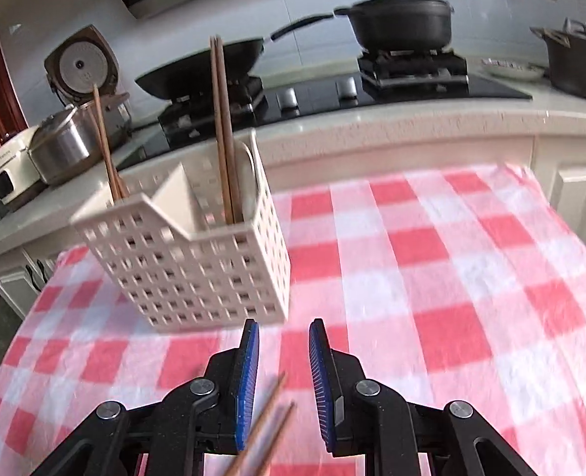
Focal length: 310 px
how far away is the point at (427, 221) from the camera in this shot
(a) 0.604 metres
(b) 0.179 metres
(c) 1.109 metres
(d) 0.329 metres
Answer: d
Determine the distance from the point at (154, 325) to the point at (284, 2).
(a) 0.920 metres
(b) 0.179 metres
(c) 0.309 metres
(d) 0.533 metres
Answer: a
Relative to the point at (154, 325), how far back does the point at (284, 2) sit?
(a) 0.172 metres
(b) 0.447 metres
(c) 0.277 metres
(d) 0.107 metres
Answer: b
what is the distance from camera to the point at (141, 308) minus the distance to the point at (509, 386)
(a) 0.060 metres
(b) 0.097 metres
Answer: b
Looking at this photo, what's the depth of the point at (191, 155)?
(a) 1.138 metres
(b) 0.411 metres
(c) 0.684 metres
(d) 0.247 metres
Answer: d
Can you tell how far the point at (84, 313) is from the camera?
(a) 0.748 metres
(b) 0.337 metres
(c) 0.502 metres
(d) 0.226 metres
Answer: b
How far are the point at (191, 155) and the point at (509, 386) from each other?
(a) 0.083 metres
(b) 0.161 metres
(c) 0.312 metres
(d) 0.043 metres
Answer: c
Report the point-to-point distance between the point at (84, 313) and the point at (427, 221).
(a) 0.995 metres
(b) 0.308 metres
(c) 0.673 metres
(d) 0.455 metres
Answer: d
